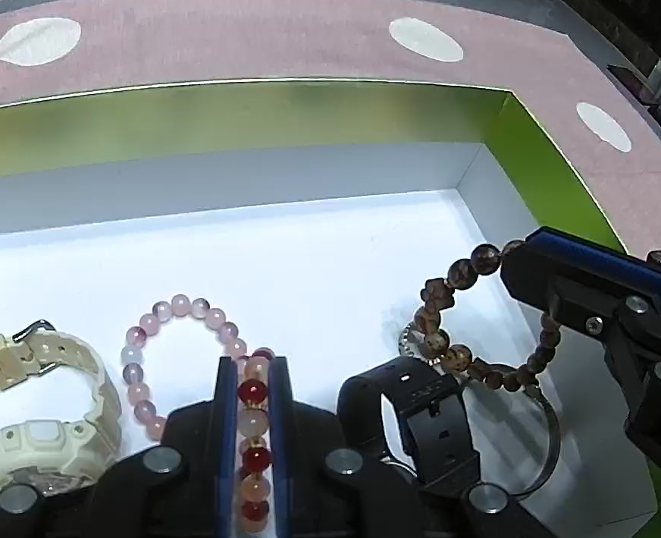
Along the viewing direction, how far away is the black watch at <409, 416>?
A: 70 mm
B: 115 mm
C: 188 mm
Answer:
B
Which sits in front relative to the camera, the green box at <220, 105> or point <220, 192>?
A: point <220, 192>
B: the green box at <220, 105>
Answer:
B
How far does point <507, 193> sit from the black watch at <409, 416>?
A: 148 mm
B: 83 mm
Answer:
A
What's the camera's distance to point <507, 193>?
A: 222 mm
B: 469 mm
Answer:
A
the depth at point <624, 367>?
A: 209 mm
B: 141 mm
C: 309 mm
D: 95 mm
Answer:
D
